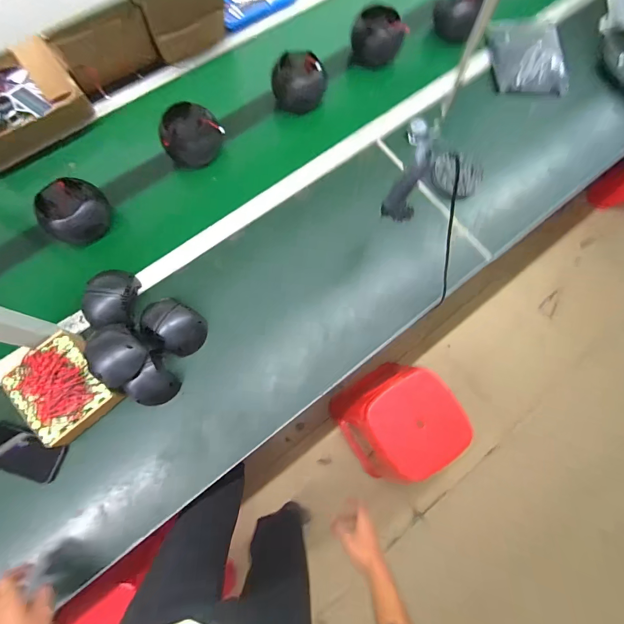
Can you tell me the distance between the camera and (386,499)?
1281mm

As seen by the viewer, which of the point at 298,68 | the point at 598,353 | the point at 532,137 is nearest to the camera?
the point at 298,68

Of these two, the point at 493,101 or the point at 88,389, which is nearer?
the point at 88,389

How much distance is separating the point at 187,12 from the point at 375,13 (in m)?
0.443

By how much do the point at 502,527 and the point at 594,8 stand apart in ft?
6.642

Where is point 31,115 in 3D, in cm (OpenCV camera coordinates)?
(-65.0, -45.5, 79.9)

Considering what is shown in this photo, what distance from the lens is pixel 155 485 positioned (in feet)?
2.084

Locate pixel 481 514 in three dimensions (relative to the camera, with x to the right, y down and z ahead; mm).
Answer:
(837, 999, 1704)

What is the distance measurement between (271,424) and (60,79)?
901mm

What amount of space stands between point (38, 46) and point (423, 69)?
955 millimetres

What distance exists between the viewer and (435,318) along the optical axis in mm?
1450

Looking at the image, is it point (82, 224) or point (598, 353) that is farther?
point (598, 353)

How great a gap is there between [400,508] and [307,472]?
37.0cm

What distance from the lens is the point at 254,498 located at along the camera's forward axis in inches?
51.79

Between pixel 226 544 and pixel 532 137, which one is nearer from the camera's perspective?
pixel 226 544

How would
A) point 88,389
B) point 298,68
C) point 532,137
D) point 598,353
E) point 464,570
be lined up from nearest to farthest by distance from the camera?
1. point 88,389
2. point 298,68
3. point 532,137
4. point 598,353
5. point 464,570

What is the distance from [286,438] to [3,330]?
39.40 inches

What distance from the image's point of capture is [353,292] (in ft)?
2.447

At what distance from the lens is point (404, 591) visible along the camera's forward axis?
1.709 meters

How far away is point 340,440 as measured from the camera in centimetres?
134.5

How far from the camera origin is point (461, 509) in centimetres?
174.4

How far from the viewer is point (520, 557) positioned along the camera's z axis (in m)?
1.585

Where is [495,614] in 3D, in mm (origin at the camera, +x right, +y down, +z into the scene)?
(839, 1379, 1572)
